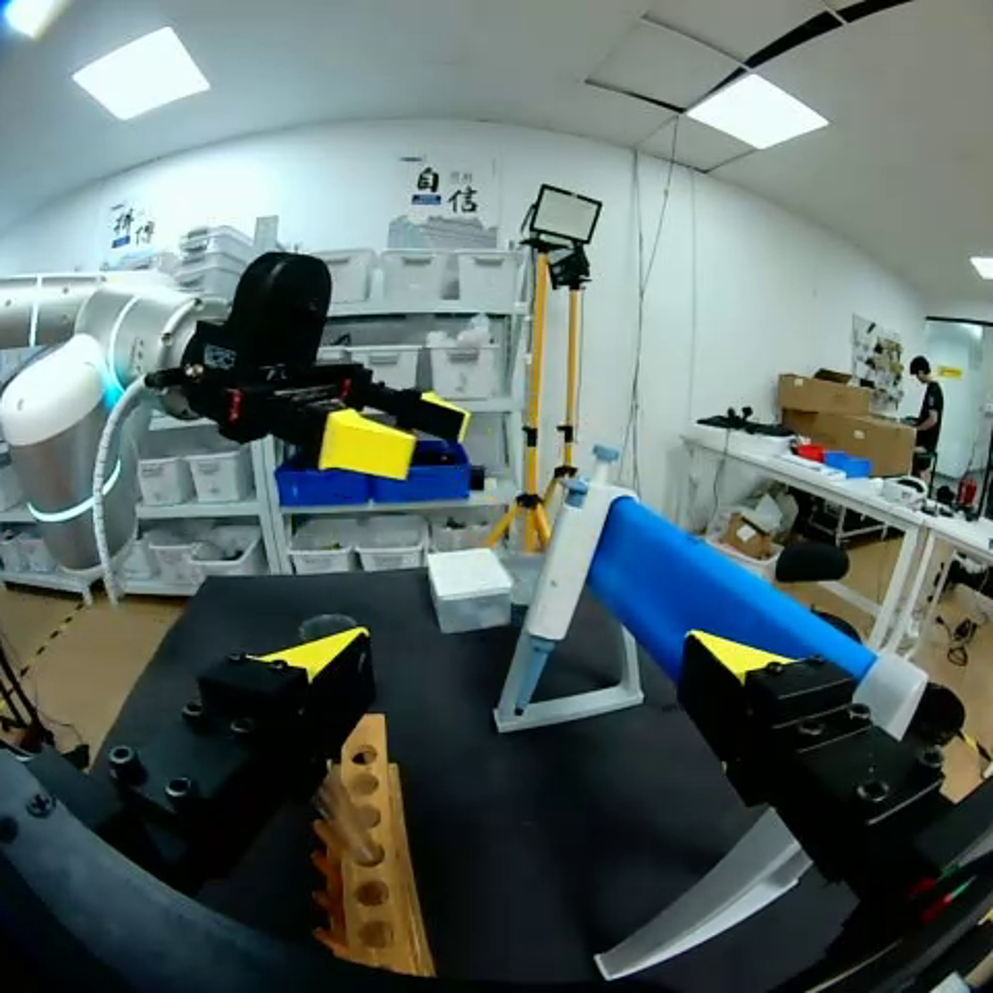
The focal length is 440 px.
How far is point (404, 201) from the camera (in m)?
1.940
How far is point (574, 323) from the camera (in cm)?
196.8
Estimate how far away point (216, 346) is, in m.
0.205
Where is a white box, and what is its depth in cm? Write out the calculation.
Location: (468, 580)
Edges: (433, 595), (511, 585)
Apparent size = sqrt((511 - 433)^2 + (595 - 585)^2) = 79 px
Actual size ≈ 10.6 cm
Distance from the camera = focal length * actual size / apparent size = 440 * 10.6 / 79 = 59.0 cm
